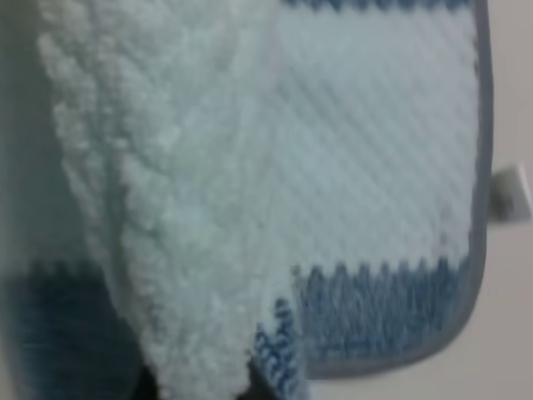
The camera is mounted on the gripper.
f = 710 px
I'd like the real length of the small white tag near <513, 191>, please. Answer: about 19 mm
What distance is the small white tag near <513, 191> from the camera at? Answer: about 246 mm
